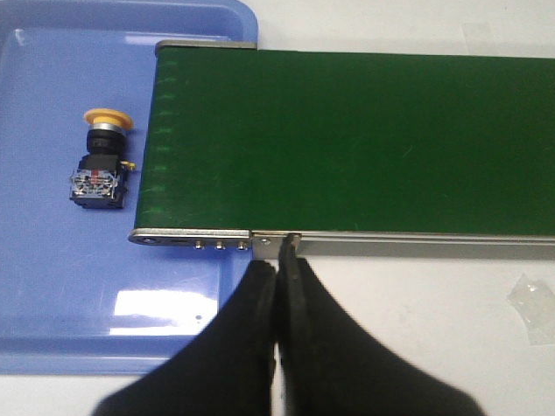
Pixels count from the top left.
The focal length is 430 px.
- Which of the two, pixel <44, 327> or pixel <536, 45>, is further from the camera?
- Pixel <536, 45>
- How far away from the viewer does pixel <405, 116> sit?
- Approximately 0.307 metres
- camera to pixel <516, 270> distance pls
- Approximately 0.346 metres
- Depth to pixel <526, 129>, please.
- Approximately 0.310 metres
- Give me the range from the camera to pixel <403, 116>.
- Approximately 0.307 metres
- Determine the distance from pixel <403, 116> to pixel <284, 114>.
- Approximately 0.086 metres
